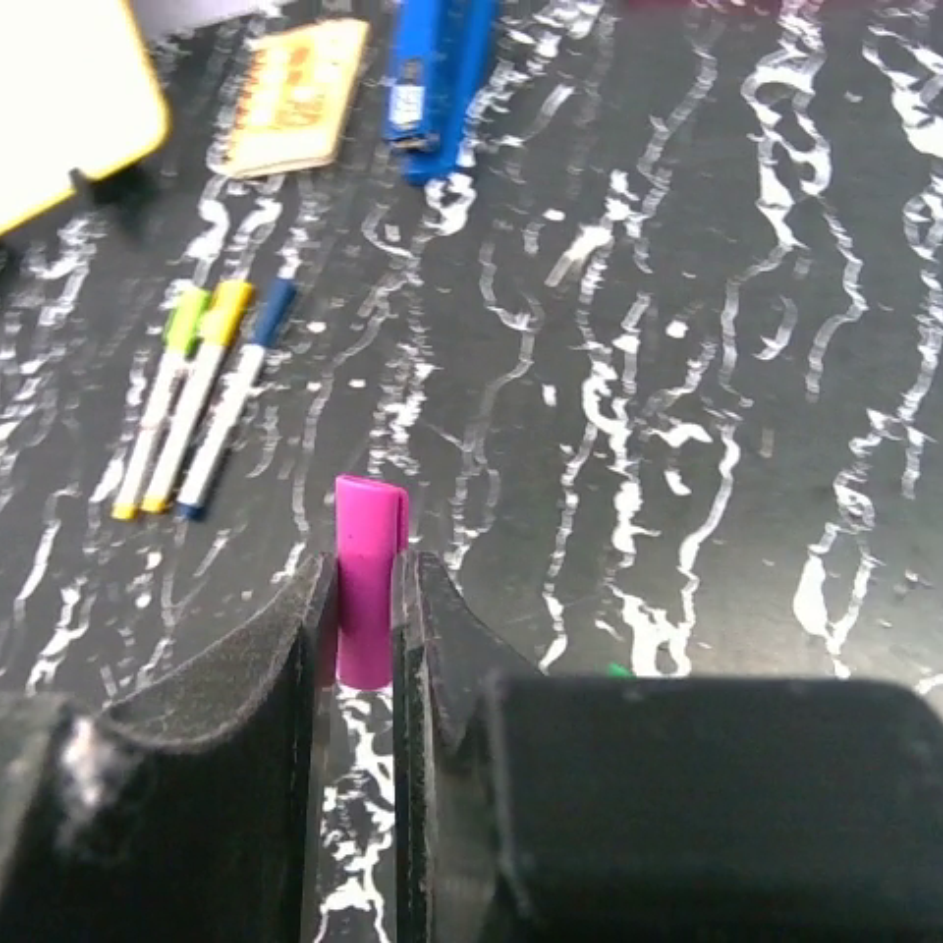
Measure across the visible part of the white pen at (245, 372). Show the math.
Physical size ≈ 14.0 cm
Opposite edges: (185, 515), (285, 280)
Size in the image = √((285 − 185)² + (515 − 280)²) = 255 px
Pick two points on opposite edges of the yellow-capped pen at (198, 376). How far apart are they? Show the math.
Physical size ≈ 14.0 cm
Opposite edges: (145, 509), (238, 281)
Size in the image = √((238 − 145)² + (509 − 281)²) = 246 px
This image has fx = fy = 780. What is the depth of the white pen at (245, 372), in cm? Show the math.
Distance = focal length × physical size / size in the image = 780 × 14.0 / 255 = 42.8 cm
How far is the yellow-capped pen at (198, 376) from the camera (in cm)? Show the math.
Distance = focal length × physical size / size in the image = 780 × 14.0 / 246 = 44.4 cm
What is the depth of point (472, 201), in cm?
39.8
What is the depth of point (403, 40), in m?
0.396
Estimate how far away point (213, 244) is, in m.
0.482
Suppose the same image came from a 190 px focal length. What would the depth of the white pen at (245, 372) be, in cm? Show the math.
Distance = focal length × physical size / size in the image = 190 × 14.0 / 255 = 10.4 cm
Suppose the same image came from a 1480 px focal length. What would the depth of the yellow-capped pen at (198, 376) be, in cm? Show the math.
Distance = focal length × physical size / size in the image = 1480 × 14.0 / 246 = 84.2 cm
